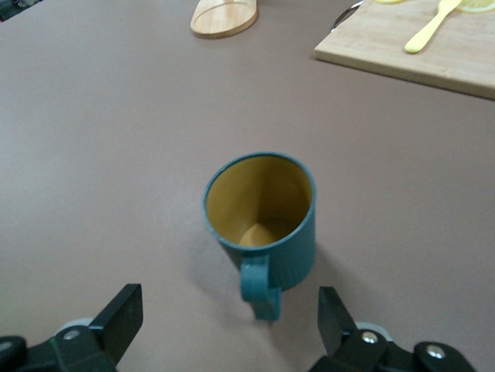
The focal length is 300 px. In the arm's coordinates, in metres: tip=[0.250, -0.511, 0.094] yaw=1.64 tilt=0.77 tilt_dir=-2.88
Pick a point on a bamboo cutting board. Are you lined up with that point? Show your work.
Bamboo cutting board: at (456, 61)
Spot straight below the gripper: (261, 341)
Error right in the image ≈ 0.264 m
Error up in the image ≈ 0.303 m
Image right, in the arm's axes = (cos(yaw), sin(yaw)) = (cos(1.64), sin(1.64)) = (-0.069, 0.998)
Image up, in the arm's axes = (-sin(yaw), cos(yaw)) = (-0.998, -0.069)
Move = error right × image right + error up × image up = 0.264 × (-0.069, 0.998) + 0.303 × (-0.998, -0.069) = (-0.321, 0.243) m
New position = tip + move = (0.250, -0.511) + (-0.321, 0.243) = (-0.071, -0.268) m
Length of the move = √((-0.321)² + 0.243²) = 0.403 m
Lined up (within 0.02 m)? 0.403 ≥ 0.02, so no
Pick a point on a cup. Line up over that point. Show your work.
Cup: at (260, 199)
Spot straight below the gripper: (261, 341)
Error right in the image ≈ 0.010 m
Error up in the image ≈ 0.112 m
Image right, in the arm's axes = (cos(yaw), sin(yaw)) = (cos(1.64), sin(1.64)) = (-0.069, 0.998)
Image up, in the arm's axes = (-sin(yaw), cos(yaw)) = (-0.998, -0.069)
Move = error right × image right + error up × image up = 0.010 × (-0.069, 0.998) + 0.112 × (-0.998, -0.069) = (-0.112, 0.002) m
New position = tip + move = (0.250, -0.511) + (-0.112, 0.002) = (0.138, -0.509) m
Length of the move = √((-0.112)² + 0.002²) = 0.112 m
Lined up before moving (within 0.02 m)? 0.112 ≥ 0.02, so no
